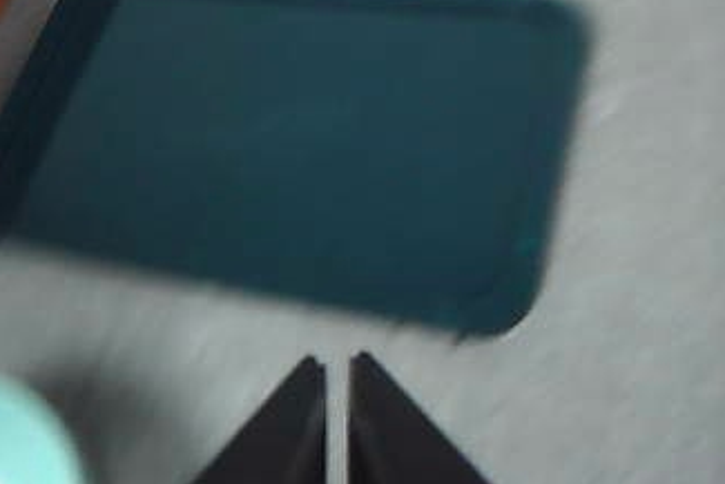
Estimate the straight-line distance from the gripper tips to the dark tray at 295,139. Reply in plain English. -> The fingertips are 320 mm from the dark tray at 295,139.
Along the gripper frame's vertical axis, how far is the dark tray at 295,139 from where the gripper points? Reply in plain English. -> The gripper's vertical error to the dark tray at 295,139, expressed in its own frame, is 85 mm down.
